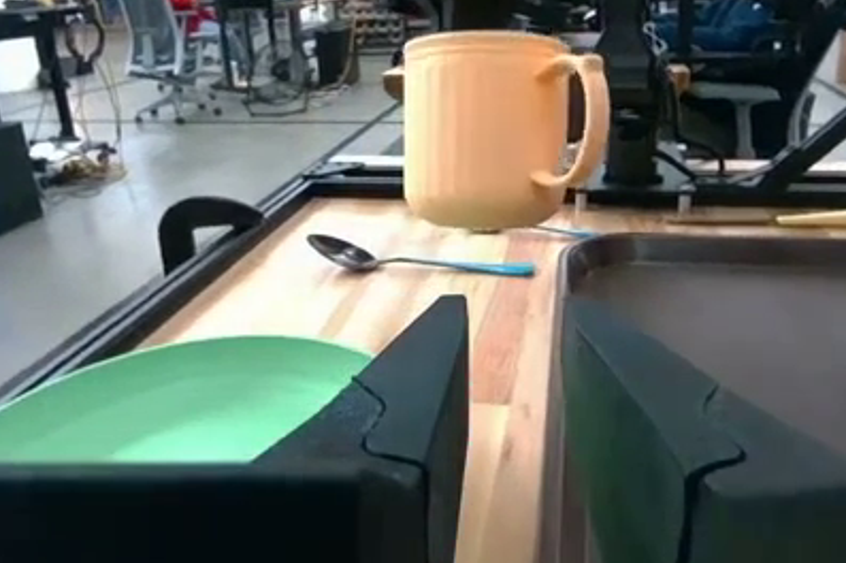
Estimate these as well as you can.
please estimate depth for the plate located at (188,401)
Roughly 0.406 m
From this photo, how wide is the cup located at (486,77)?
Roughly 0.097 m
So how far away from us is the spoon located at (335,248) in this picture?
Roughly 0.614 m
